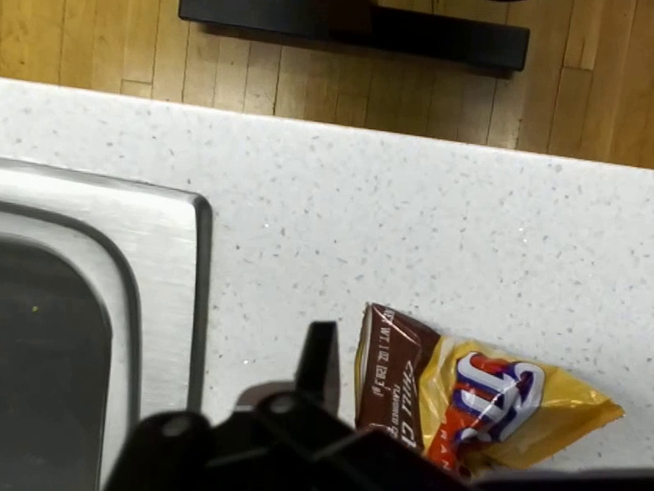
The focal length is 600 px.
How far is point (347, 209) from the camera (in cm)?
29.8
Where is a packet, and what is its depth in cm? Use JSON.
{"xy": [485, 408], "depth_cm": 24.8}
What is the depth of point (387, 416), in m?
0.283
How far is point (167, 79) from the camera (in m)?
1.143
